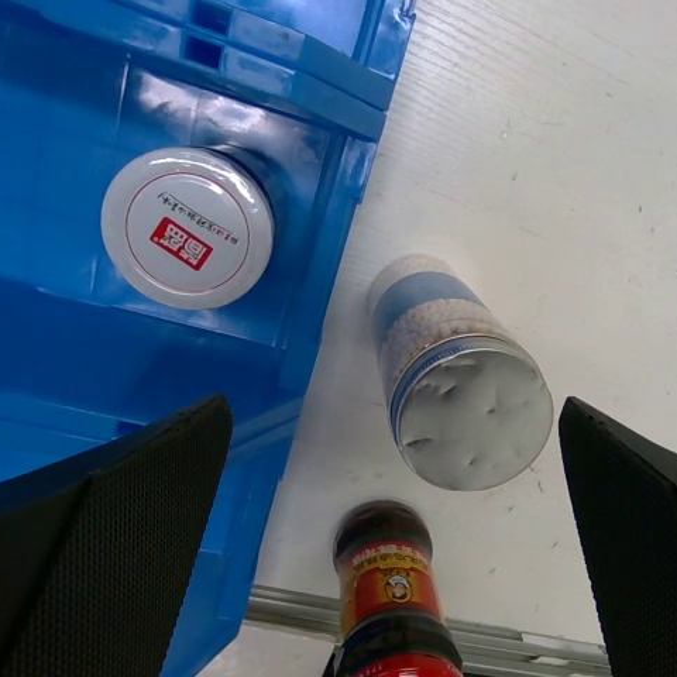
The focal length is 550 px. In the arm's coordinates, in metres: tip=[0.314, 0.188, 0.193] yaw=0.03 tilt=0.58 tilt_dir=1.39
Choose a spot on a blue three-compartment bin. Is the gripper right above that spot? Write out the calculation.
Blue three-compartment bin: pixel (50, 366)
Going straight down, the gripper lands at: (363, 276)
Gap right in the picture ≈ -0.136 m
Gap up in the picture ≈ -0.018 m
Picture right, in the arm's axes = (cos(yaw), sin(yaw)) = (cos(0.03), sin(0.03)) = (1.000, 0.030)
Picture up, in the arm's axes = (-sin(yaw), cos(yaw)) = (-0.030, 1.000)
Move = gap right × picture right + gap up × picture up = -0.136 × (1.000, 0.030) + (-0.018) × (-0.030, 1.000) = (-0.135, -0.022) m
Target = tip + move = (0.314, 0.188) + (-0.135, -0.022) = (0.179, 0.166) m
Distance to move = √((-0.135)² + (-0.022)²) = 0.137 m
Lined up (within 0.02 m)? 0.137 ≥ 0.02, so no
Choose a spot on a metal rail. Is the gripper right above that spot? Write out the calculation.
Metal rail: pixel (529, 641)
Going straight down, the gripper lands at: (363, 276)
Gap right in the picture ≈ 0.128 m
Gap up in the picture ≈ -0.305 m
Picture right, in the arm's axes = (cos(yaw), sin(yaw)) = (cos(0.03), sin(0.03)) = (1.000, 0.030)
Picture up, in the arm's axes = (-sin(yaw), cos(yaw)) = (-0.030, 1.000)
Move = gap right × picture right + gap up × picture up = 0.128 × (1.000, 0.030) + (-0.305) × (-0.030, 1.000) = (0.137, -0.301) m
Target = tip + move = (0.314, 0.188) + (0.137, -0.301) = (0.451, -0.113) m
Distance to move = √(0.137² + (-0.301)²) = 0.331 m
Lined up (within 0.02 m)? 0.331 ≥ 0.02, so no
